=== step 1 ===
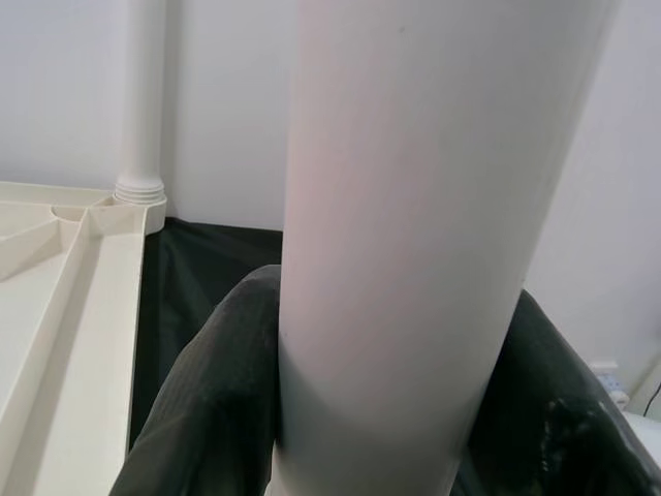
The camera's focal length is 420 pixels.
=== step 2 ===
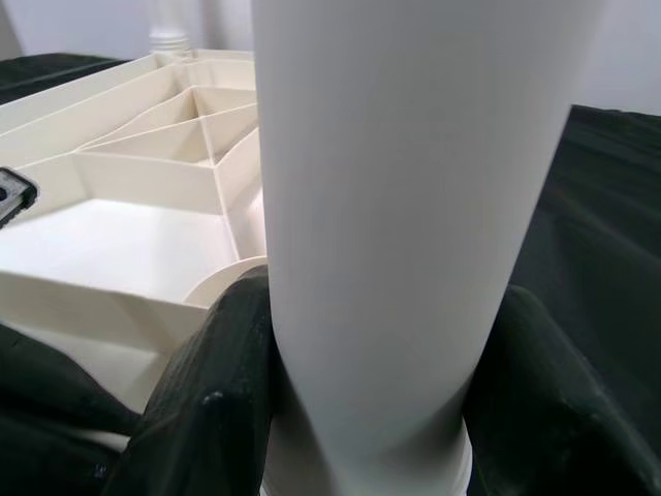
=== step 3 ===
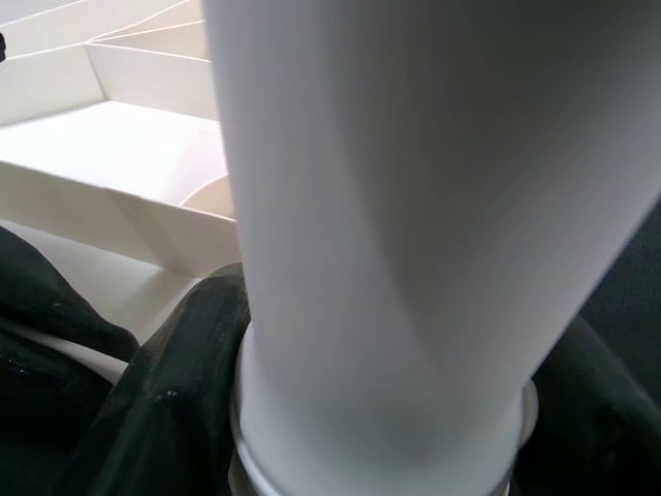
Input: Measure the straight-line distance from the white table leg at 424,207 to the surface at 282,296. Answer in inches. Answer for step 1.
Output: Approximately 1.0 inches.
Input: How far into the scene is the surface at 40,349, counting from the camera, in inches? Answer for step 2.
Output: Roughly 4.8 inches from the viewpoint.
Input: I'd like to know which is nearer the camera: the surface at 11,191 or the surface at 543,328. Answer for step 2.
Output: The nearer one is the surface at 543,328.
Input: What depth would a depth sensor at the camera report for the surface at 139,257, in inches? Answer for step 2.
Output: Looks like 9.8 inches.
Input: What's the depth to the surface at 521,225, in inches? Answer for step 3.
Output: 2.0 inches.
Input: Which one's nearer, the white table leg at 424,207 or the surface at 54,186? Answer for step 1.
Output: The white table leg at 424,207 is nearer the lens.
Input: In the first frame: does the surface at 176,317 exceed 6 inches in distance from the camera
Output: Yep.
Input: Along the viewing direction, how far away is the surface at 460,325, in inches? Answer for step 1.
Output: Depth: 2.2 inches.
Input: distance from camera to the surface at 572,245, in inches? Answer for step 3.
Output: 2.1 inches, roughly.
